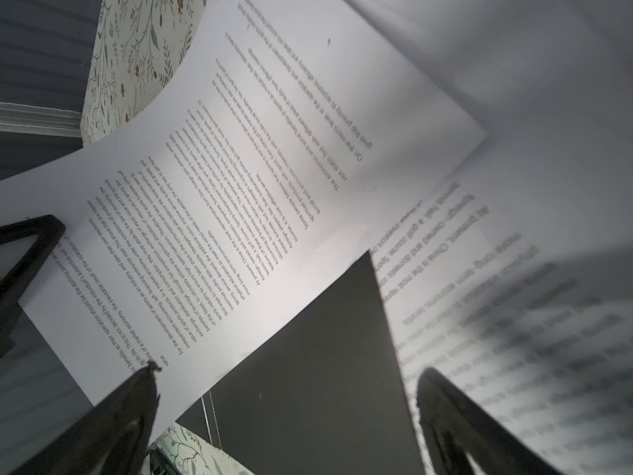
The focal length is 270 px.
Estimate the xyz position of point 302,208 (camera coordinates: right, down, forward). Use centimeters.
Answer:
(-0.9, -1.6, 15.7)

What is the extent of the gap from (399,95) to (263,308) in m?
0.141

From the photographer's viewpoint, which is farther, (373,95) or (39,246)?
(39,246)

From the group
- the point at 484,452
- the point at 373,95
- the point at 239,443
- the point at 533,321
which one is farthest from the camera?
the point at 239,443

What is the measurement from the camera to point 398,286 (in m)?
0.130

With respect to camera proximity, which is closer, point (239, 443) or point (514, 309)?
point (514, 309)

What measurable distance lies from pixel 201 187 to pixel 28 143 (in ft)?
2.492

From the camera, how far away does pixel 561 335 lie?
97mm

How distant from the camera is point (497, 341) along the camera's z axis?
0.356ft

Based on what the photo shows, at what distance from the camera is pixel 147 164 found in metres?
0.198

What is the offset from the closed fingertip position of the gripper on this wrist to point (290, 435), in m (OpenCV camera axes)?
(-0.009, 0.089, 0.106)

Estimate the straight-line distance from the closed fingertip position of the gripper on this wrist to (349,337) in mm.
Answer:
64

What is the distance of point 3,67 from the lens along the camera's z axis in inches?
18.00

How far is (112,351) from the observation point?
0.175m

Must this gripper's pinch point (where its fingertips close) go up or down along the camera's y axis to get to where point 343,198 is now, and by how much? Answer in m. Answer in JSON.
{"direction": "up", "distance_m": 0.068}

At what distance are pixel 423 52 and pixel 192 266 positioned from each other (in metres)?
0.178

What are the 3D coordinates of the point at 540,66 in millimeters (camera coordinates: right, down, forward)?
(69, -50, 90)

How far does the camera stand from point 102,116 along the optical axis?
45.5cm

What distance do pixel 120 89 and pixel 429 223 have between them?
467 mm

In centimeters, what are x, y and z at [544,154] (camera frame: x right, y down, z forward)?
(7.1, -2.5, 9.2)

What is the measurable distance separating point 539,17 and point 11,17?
28.02 inches

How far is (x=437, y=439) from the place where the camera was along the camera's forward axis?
0.093m

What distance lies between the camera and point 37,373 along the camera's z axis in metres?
0.534

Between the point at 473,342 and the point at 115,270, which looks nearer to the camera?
the point at 473,342

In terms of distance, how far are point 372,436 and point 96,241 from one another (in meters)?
0.222

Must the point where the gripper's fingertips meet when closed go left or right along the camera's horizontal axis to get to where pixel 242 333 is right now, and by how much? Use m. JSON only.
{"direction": "left", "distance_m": 0.042}

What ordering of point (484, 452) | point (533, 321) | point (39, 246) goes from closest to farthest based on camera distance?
point (484, 452), point (533, 321), point (39, 246)
